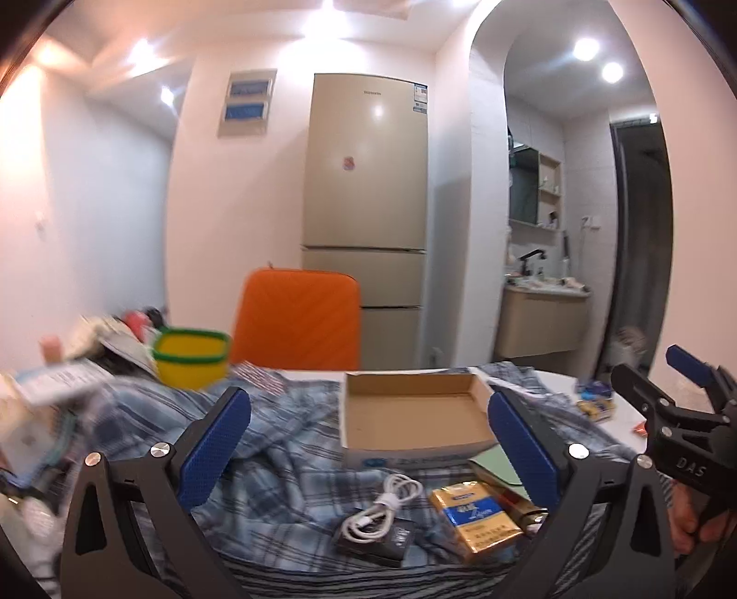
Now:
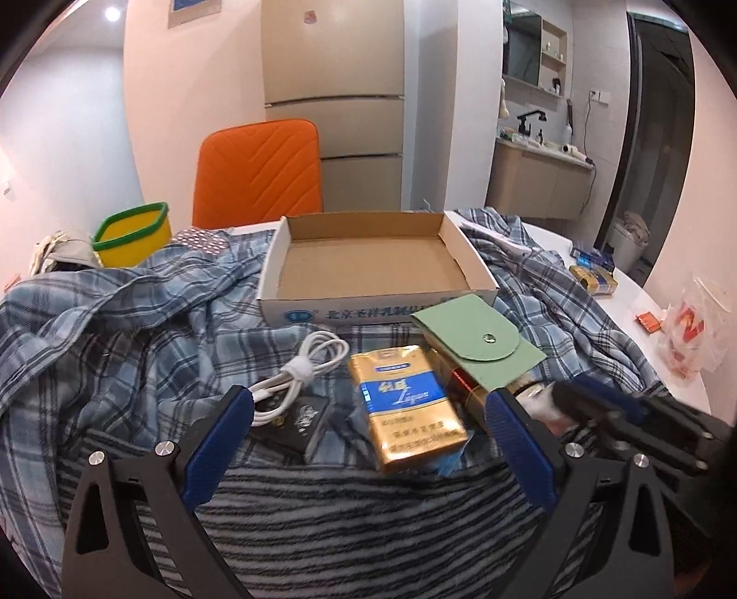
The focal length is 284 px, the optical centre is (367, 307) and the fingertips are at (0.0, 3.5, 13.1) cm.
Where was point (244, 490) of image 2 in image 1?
[366, 587]
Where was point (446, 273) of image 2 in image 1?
[478, 424]
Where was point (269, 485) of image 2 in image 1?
[386, 581]
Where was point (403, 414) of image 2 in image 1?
[478, 524]
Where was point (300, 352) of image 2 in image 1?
[385, 490]
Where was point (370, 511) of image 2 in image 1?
[466, 585]
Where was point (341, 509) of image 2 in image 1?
[447, 586]
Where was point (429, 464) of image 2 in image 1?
[495, 554]
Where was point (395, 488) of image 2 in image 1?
[476, 572]
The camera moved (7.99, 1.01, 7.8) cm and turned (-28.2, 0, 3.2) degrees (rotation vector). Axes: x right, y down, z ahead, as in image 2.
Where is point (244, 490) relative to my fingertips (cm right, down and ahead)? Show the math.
In image 1: (366, 587)
Lens distortion: too large to triangulate
Estimated depth ≈ 12.7 cm
Right of the camera ≈ -7.1 cm
Down from the camera ≈ 10.6 cm
From the fingertips = (right, down, depth) - fingertips = (-7.1, 10.6, 12.7) - (0.0, 3.5, 13.1) = (-7.1, 7.1, -0.4) cm
Is that point where the fingertips would close? no
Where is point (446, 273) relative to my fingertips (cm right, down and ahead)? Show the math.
In image 1: (478, 424)
Lens distortion: too large to triangulate
Estimated depth ≈ 35.3 cm
Right of the camera ≈ 10.2 cm
Down from the camera ≈ -4.5 cm
From the fingertips = (right, down, depth) - fingertips = (10.2, -4.5, 35.3) - (0.0, 3.5, 13.1) = (10.2, -8.0, 22.2) cm
Is that point where the fingertips would close? no
